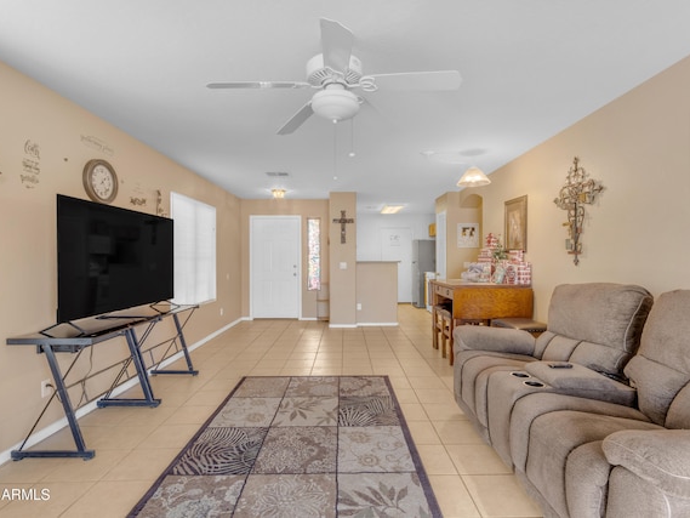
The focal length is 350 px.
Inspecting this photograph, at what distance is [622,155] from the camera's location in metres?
2.50

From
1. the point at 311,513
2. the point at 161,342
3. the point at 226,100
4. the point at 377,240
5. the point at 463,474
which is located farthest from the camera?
the point at 377,240

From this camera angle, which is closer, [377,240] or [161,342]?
[161,342]

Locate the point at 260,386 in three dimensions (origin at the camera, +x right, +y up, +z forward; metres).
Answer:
(-0.81, -1.22, 3.35)

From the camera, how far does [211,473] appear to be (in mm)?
2009

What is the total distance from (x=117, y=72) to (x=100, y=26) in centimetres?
48

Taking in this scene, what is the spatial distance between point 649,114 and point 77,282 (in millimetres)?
3890

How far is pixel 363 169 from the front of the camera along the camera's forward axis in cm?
458

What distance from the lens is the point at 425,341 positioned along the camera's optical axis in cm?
508

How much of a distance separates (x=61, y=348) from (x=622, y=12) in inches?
143

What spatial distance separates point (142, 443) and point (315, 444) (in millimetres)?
1166

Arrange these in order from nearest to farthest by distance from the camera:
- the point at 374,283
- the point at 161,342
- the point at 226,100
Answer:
the point at 226,100 < the point at 161,342 < the point at 374,283

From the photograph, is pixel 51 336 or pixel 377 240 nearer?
pixel 51 336

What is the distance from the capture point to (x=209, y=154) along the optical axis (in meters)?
3.95

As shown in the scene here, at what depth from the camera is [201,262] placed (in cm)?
518

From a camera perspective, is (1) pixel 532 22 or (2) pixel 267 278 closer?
(1) pixel 532 22

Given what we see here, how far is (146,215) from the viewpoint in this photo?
10.1ft

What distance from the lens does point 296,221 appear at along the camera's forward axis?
6868 mm

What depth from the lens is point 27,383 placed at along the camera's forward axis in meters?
2.28

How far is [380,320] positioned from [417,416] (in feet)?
12.0

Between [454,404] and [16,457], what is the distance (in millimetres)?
3007

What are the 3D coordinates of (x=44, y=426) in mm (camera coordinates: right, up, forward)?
(-2051, -1143, 2422)

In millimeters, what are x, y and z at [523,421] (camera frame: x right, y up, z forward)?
(878, -800, 1697)
